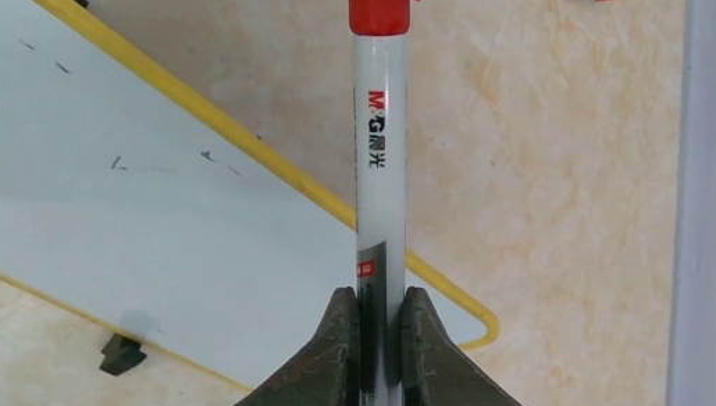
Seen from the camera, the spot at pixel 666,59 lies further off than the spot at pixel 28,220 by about 0.286 m.
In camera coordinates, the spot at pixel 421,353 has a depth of 0.094 m.
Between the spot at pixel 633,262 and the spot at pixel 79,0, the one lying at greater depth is the spot at pixel 633,262.
